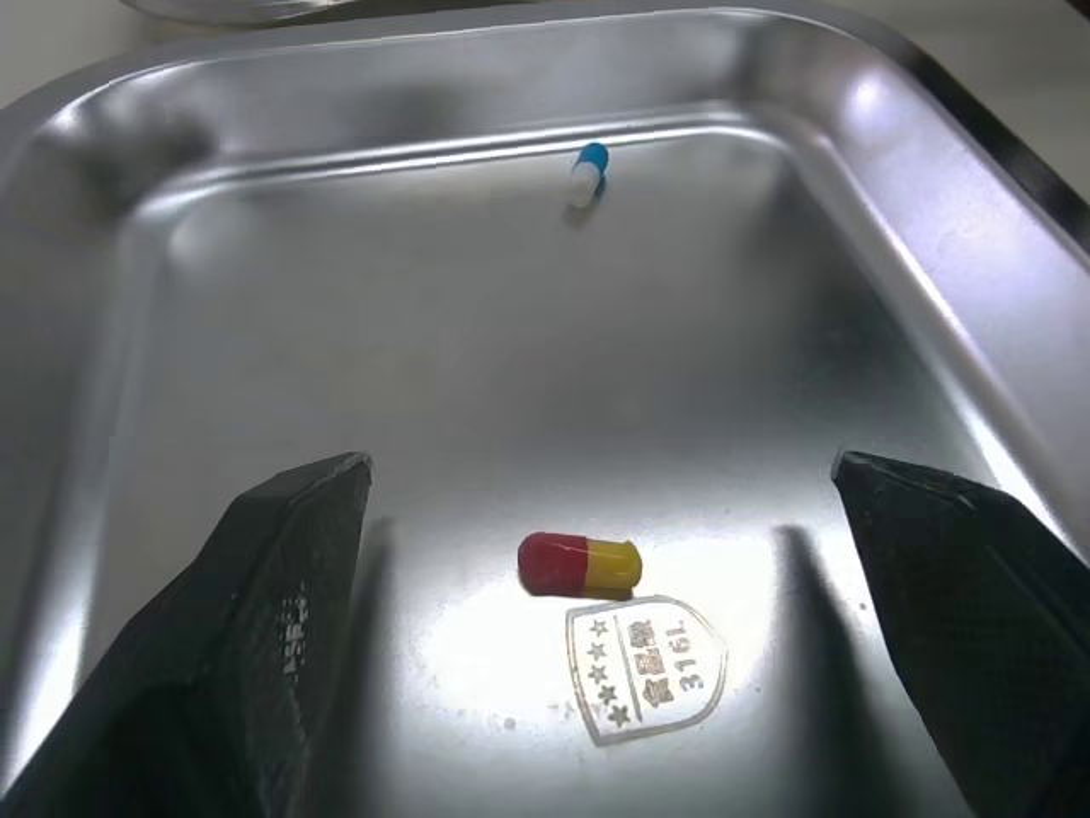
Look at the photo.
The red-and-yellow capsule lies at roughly four inches from the camera.
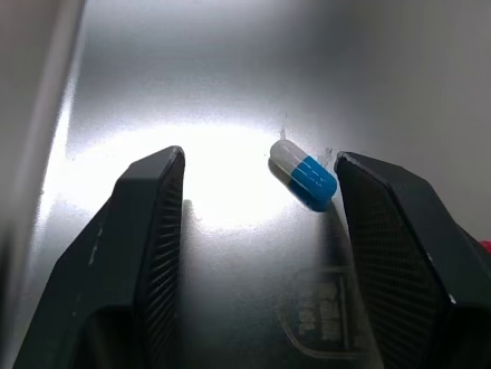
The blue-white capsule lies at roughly four inches from the camera.
